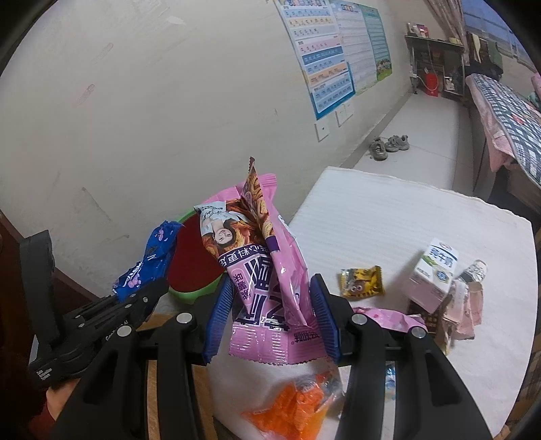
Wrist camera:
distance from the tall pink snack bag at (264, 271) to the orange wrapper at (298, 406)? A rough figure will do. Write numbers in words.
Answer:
eighteen centimetres
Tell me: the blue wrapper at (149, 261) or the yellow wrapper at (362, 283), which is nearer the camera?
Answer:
the blue wrapper
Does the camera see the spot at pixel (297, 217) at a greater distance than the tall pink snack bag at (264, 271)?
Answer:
yes
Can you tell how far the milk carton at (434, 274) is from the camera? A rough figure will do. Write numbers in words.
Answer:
eighteen centimetres
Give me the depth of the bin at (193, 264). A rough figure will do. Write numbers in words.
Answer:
fifty-two centimetres
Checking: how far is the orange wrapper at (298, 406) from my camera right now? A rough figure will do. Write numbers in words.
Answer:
sixteen centimetres
